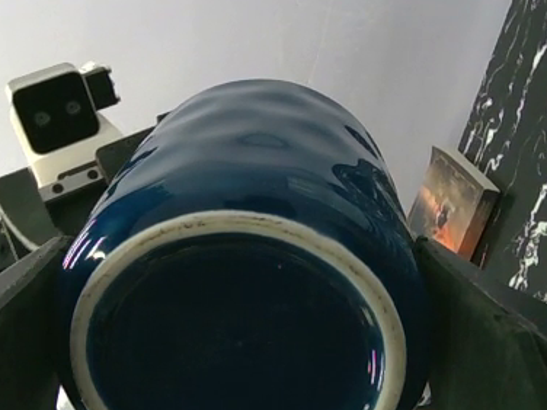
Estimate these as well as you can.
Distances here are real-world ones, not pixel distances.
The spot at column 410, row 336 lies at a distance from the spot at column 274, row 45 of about 67 centimeters.
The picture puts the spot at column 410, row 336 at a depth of 11 centimeters.
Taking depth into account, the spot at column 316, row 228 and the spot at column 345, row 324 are 2 centimeters apart.
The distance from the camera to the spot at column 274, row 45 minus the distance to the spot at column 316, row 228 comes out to 64 centimeters.
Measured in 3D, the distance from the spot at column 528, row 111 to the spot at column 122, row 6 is 51 centimeters.
